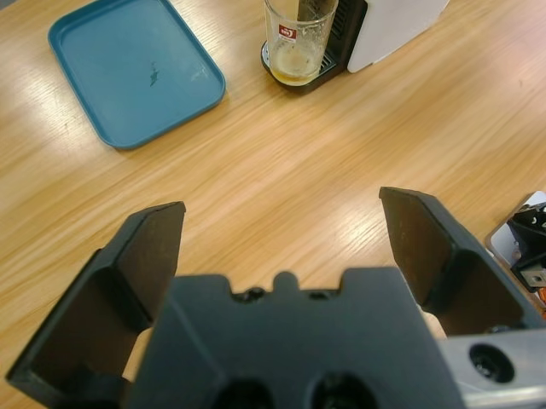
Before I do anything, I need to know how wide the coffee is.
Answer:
Roughly 5.7 centimeters.
